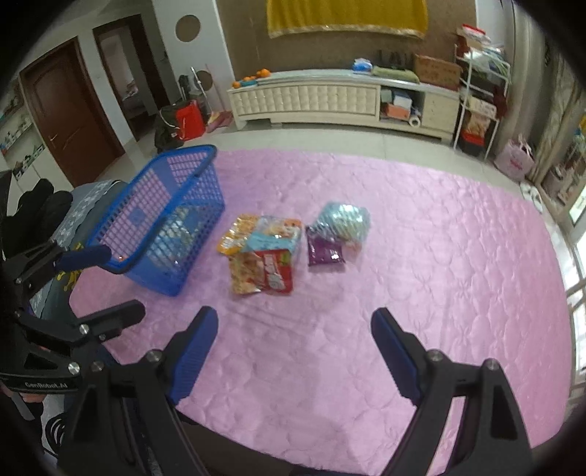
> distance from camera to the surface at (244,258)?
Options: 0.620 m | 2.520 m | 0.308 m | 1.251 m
0.308 m
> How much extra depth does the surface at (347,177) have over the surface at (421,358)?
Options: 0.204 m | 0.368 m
0.368 m
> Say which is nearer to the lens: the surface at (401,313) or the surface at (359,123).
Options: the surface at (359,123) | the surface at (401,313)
the surface at (401,313)
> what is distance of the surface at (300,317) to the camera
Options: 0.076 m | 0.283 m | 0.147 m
0.283 m
